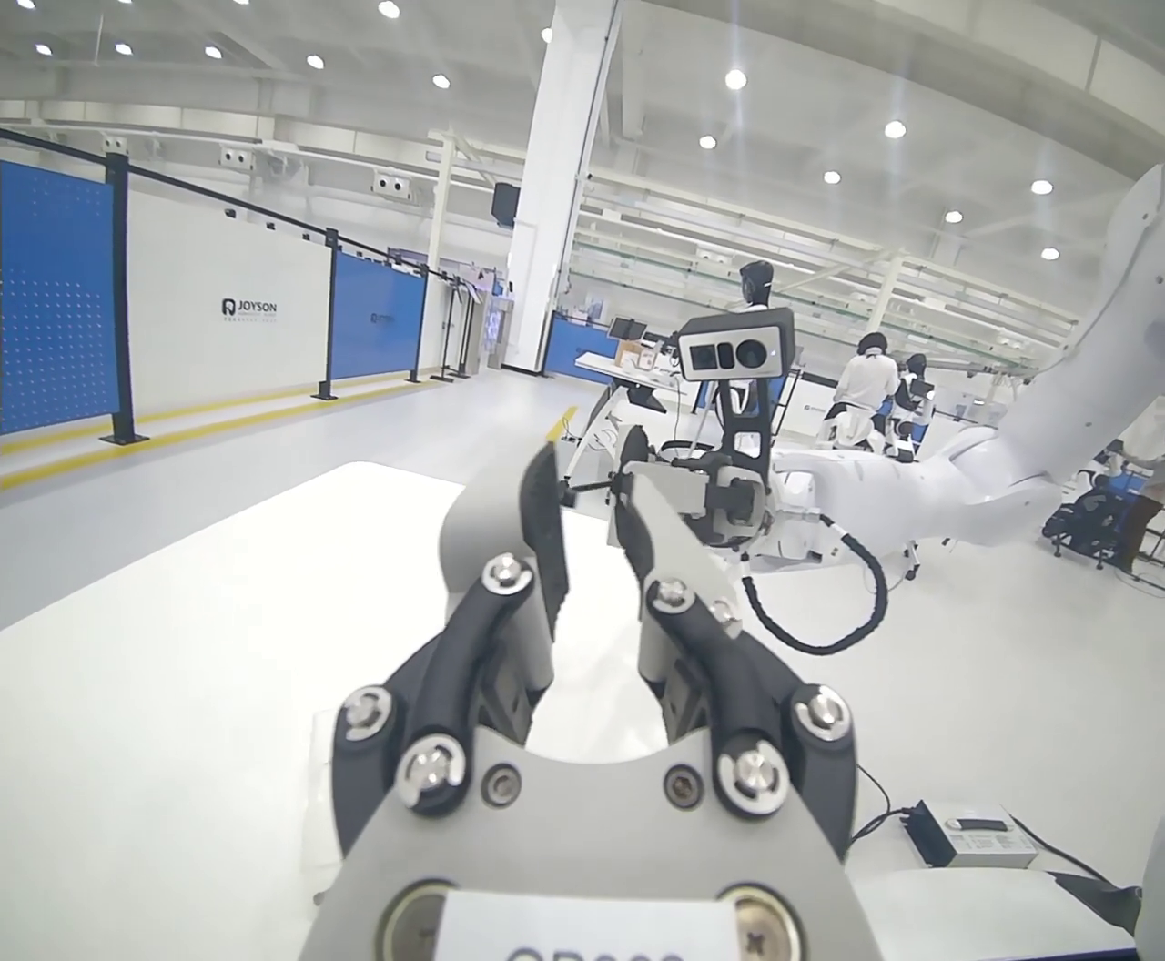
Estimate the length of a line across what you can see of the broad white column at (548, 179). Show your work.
Physical span ≈ 58.3 cm
Edge pixels: (523, 174), (581, 186)
Apparent span = √((581 - 523)² + (186 - 174)²) = 59 px
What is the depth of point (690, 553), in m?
0.10
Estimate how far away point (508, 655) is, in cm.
8.5
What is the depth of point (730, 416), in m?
0.30
